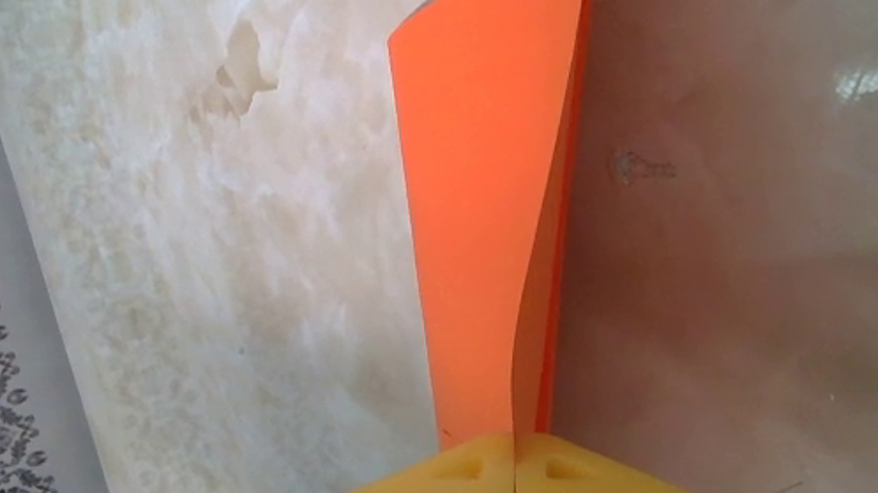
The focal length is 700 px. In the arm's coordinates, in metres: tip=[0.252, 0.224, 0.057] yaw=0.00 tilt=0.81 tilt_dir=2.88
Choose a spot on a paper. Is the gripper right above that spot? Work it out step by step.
Paper: at (497, 163)
Going straight down, the gripper lands at: (708, 350)
Gap right in the picture ≈ -0.040 m
Gap up in the picture ≈ 0.031 m
Picture right, in the arm's axes = (cos(yaw), sin(yaw)) = (cos(0.00), sin(0.00)) = (1.000, 0.000)
Picture up, in the arm's axes = (-sin(yaw), cos(yaw)) = (0.000, 1.000)
Move = gap right × picture right + gap up × picture up = -0.040 × (1.000, 0.000) + 0.031 × (0.000, 1.000) = (-0.040, 0.031) m
New position = tip + move = (0.252, 0.224) + (-0.040, 0.031) = (0.212, 0.255) m
Distance to move = √((-0.040)² + 0.031²) = 0.051 m
Lined up (within 0.02 m)? 0.051 ≥ 0.02, so no
